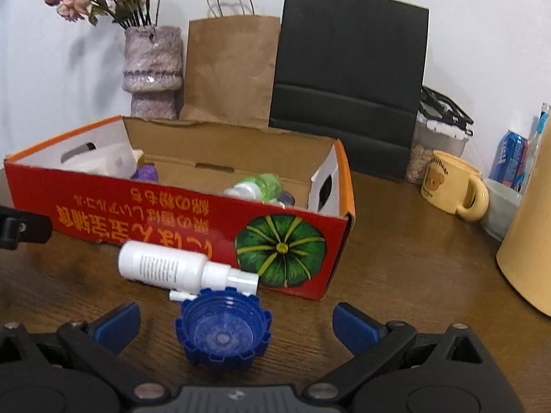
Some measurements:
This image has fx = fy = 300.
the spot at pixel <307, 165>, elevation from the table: 3.2 cm
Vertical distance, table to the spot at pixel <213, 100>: 8.0 cm
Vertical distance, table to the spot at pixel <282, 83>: 13.2 cm
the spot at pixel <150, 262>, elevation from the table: 2.6 cm
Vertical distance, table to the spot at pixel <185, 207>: 5.8 cm
